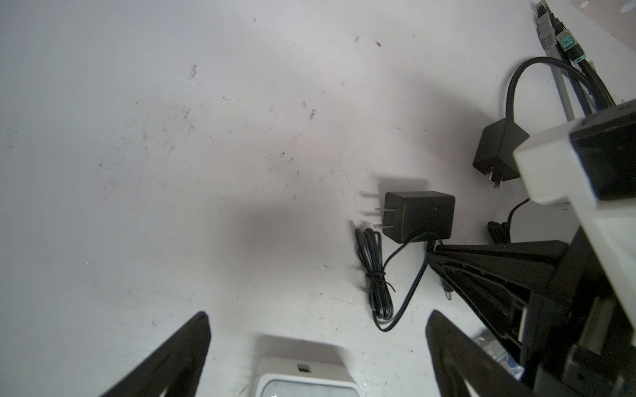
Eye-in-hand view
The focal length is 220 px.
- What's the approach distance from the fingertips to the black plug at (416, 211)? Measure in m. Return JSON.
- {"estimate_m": 0.087}
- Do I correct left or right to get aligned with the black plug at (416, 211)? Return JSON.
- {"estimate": "right"}
